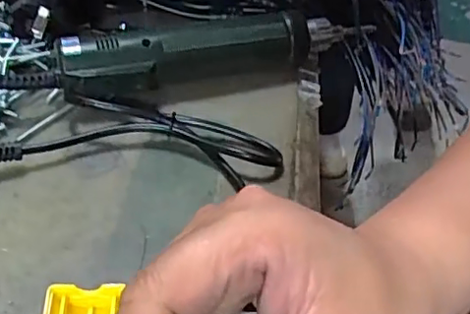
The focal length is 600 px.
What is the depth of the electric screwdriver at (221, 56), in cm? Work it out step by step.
Edge pixels: (59, 70), (352, 34)
Actual size parallel to the image plane ≈ 21.5 cm
Apparent size = √((352 - 59)² + (70 - 34)²) = 295 px
Distance from the camera = focal length × actual size / apparent size = 600 × 21.5 / 295 = 43.7 cm
